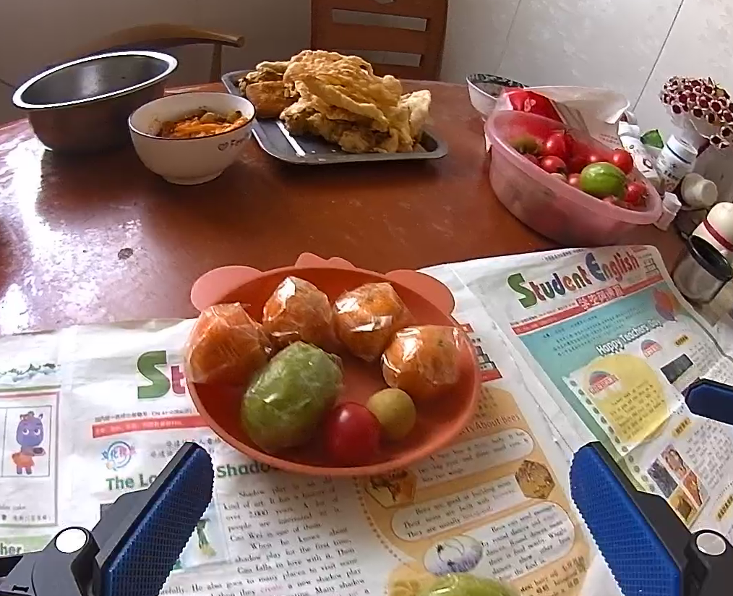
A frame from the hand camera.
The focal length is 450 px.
Depth ordering question: the newspaper @ (289, 561) in front of the orange plate @ (217, 406) relative to the camera?
1: No 2: Yes
2
Depth ordering question: the red tomato @ (352, 432) in front of point (102, 216) relative to the camera?
1: No 2: Yes
2
Depth ordering question: point (197, 252) in front of the small yellow-green fruit @ (392, 414) relative to the camera?
1: No 2: Yes
1
Depth ordering question: point (223, 133) in front of point (411, 521) relative to the camera?
1: No 2: Yes
1
Depth ordering question: the wrapped green fruit @ (293, 395) in front of point (216, 127) relative to the camera?
1: No 2: Yes
2
i need the depth for point (217, 381)
1: 0.052 meters 2: 0.101 meters 3: 0.382 meters 4: 0.196 meters
4
